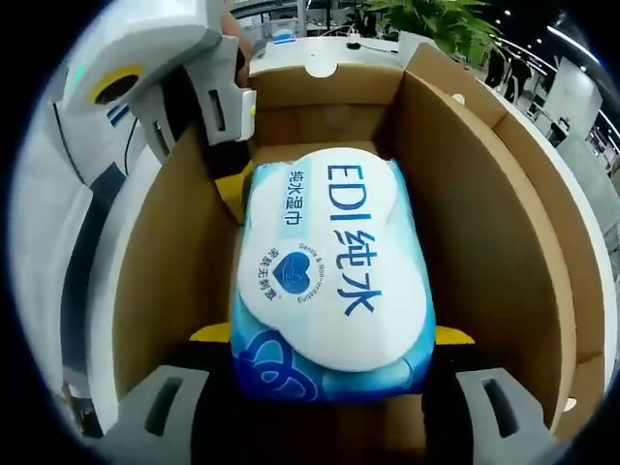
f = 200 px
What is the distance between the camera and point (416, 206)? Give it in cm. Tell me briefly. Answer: In camera coordinates, point (416, 206) has a depth of 14.4 centimeters.
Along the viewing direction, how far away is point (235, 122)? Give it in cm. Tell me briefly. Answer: The distance between the lens and point (235, 122) is 9.4 centimeters.
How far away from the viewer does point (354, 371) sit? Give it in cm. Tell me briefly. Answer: In this image, the depth of point (354, 371) is roughly 6.1 centimeters.
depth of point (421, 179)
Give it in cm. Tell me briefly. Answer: The depth of point (421, 179) is 13.4 centimeters.
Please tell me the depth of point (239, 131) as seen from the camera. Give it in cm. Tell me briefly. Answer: The camera sees point (239, 131) at a depth of 9.8 centimeters.
